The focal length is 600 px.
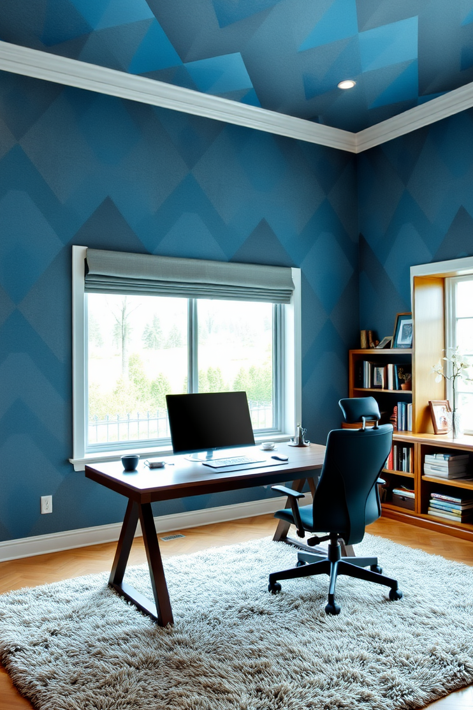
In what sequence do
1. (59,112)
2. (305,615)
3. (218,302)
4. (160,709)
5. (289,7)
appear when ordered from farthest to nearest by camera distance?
(218,302), (59,112), (289,7), (305,615), (160,709)

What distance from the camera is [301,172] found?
16.6 feet

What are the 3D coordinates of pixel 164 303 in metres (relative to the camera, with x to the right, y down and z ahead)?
(-0.53, -0.38, 4.45)

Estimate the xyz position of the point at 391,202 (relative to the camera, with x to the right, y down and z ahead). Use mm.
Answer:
(1318, -1298, 5083)

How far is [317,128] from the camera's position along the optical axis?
5.07 meters

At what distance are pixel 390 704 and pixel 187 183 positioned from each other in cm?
355

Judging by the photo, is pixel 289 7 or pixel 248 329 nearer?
pixel 289 7

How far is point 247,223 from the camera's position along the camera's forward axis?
475cm

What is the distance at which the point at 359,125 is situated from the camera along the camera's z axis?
5113mm

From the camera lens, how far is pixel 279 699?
6.98ft

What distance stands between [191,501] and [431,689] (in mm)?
2539

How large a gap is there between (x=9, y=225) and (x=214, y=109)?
5.90 ft

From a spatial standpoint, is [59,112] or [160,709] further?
[59,112]

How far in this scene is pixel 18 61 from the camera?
376 cm

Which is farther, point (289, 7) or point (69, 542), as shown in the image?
point (69, 542)

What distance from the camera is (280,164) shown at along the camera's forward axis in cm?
494

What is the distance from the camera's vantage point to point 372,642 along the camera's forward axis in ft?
8.26

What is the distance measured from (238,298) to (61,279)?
1368mm

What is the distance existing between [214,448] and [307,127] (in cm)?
302

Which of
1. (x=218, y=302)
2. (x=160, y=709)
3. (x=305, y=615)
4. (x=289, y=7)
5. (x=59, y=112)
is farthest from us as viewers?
(x=218, y=302)

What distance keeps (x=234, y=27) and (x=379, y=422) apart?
322 cm

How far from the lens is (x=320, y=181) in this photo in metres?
5.19

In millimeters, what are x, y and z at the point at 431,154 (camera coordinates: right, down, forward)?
(1547, -1594, 4730)
